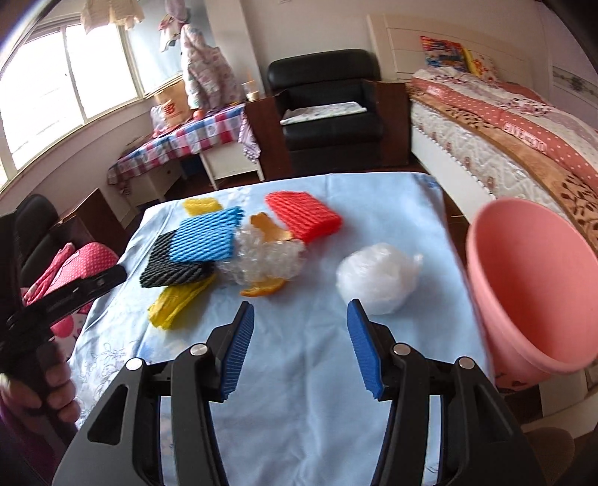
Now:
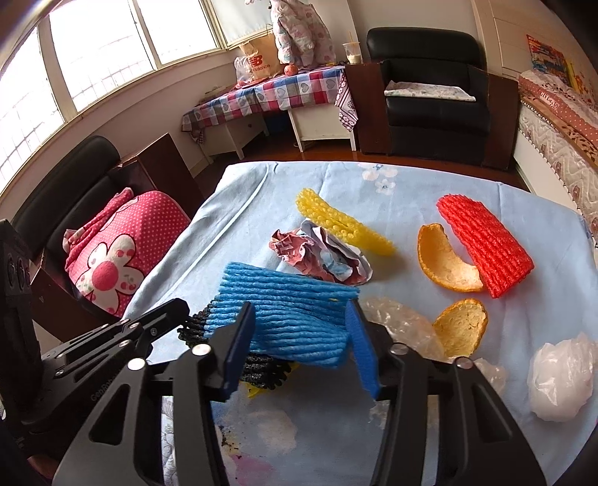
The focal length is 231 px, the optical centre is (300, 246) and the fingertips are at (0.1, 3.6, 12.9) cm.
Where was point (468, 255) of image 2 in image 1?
[285, 225]
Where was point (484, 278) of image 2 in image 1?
[294, 235]
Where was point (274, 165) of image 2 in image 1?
[176, 202]
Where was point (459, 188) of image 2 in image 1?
[292, 187]
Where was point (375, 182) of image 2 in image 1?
[237, 199]
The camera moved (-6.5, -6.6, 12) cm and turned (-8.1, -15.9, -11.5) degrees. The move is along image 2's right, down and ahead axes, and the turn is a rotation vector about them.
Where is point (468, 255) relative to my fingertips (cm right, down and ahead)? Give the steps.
Same point in image 1: (285, 225)
Lens distortion: too large to triangulate
Depth ≈ 15.6 cm
Right of the camera ≈ 14.1 cm
Down from the camera ≈ 0.8 cm
From the fingertips = (right, down, depth) - fingertips = (14.1, 0.8, 15.6) - (0.1, 3.6, 12.9) = (14.0, -2.8, 2.7) cm
Would closing now pinch that exact spot? no
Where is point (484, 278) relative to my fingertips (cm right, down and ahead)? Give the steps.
Same point in image 1: (294, 235)
Lens distortion: too large to triangulate
Depth ≈ 12.7 cm
Right of the camera ≈ 13.4 cm
Down from the camera ≈ 2.4 cm
From the fingertips = (right, down, depth) - fingertips = (13.4, 2.4, 12.7) - (0.1, 3.6, 12.9) = (13.3, -1.2, -0.2) cm
Would closing now pinch that exact spot? no
